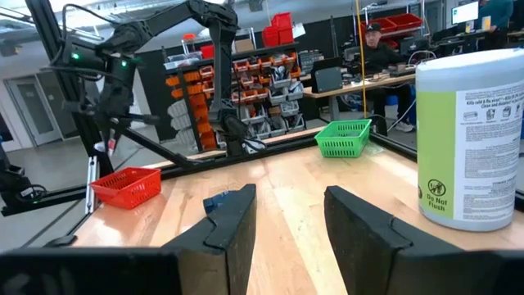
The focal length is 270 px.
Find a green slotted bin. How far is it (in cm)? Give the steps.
Position in the image: (342, 138)
Opposite edges: (315, 138), (368, 138)
Apparent size = 368 - 315 = 53 px
Real size ≈ 13.0 cm
Depth = focal length * real size / apparent size = 270 * 13.0 / 53 = 66.2 cm
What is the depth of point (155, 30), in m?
0.601
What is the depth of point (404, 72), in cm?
253.9
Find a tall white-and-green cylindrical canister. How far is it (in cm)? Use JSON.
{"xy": [470, 84], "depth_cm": 28.5}
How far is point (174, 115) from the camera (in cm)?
274.0
